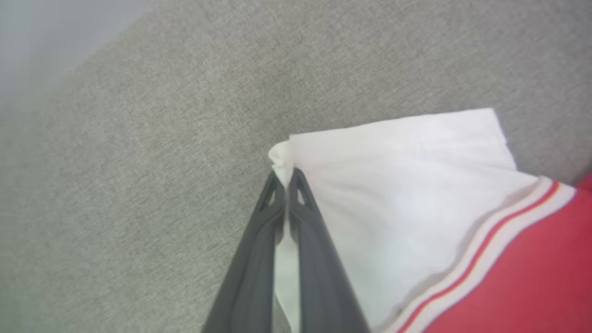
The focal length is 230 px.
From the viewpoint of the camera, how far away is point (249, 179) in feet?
0.421

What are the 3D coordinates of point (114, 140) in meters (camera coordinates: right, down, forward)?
(-0.116, -0.012, 0.139)

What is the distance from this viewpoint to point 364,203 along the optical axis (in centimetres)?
12.2

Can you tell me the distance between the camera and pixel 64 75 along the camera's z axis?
15.0 cm

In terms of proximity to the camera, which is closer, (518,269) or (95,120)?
(518,269)

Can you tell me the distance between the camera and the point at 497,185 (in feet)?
0.383

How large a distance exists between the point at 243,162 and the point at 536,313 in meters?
0.181

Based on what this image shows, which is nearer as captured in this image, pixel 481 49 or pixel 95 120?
pixel 481 49

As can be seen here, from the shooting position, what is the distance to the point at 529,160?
0.118 metres

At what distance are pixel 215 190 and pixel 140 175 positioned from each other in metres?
0.049

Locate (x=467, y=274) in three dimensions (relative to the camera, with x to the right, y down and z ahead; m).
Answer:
(0.089, 0.060, 0.113)

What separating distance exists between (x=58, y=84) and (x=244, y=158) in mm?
151

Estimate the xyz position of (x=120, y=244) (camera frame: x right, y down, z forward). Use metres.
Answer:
(-0.107, 0.052, 0.133)

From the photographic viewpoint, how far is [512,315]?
0.369ft

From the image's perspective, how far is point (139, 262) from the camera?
0.431 ft

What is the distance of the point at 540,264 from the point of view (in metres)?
0.111

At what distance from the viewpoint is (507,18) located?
0.123 meters

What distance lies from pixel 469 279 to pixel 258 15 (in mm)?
190

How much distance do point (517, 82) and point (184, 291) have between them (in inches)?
8.79

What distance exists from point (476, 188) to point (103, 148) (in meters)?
0.221
